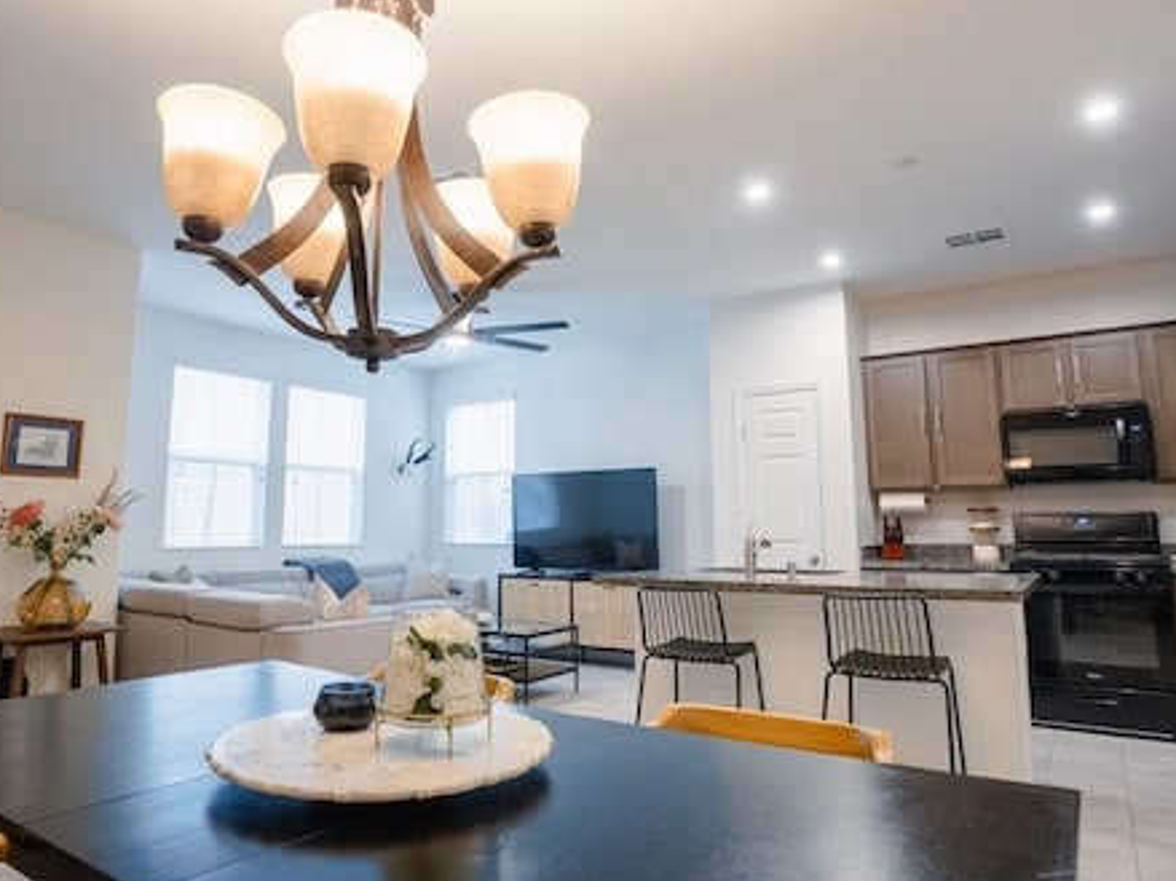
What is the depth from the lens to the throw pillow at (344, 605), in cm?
452.0
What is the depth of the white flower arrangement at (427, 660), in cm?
137.5
